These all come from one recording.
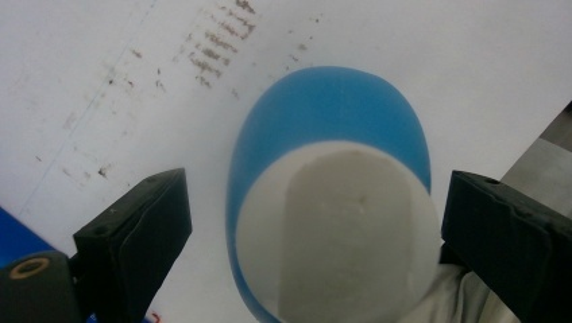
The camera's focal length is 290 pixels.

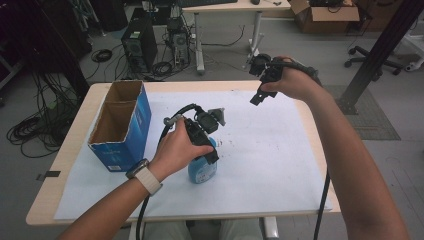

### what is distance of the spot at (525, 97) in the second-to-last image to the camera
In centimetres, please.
~21.8 centimetres

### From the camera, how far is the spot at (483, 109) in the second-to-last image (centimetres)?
~22.1 centimetres

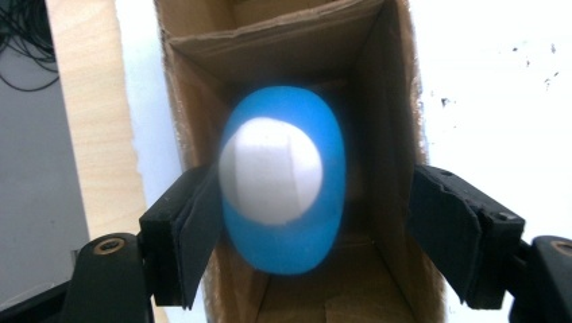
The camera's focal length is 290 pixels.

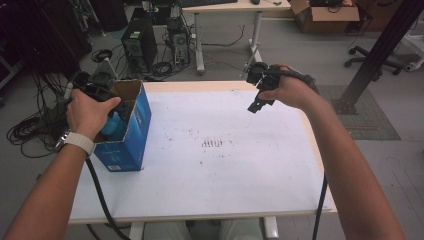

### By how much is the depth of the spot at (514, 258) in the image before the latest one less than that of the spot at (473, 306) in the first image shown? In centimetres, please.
30.1 centimetres

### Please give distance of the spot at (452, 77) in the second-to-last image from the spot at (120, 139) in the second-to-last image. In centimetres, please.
~34.1 centimetres

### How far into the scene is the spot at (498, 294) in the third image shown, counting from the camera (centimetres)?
~6.9 centimetres

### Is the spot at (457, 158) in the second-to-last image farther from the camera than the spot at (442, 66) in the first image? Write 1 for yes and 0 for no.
1

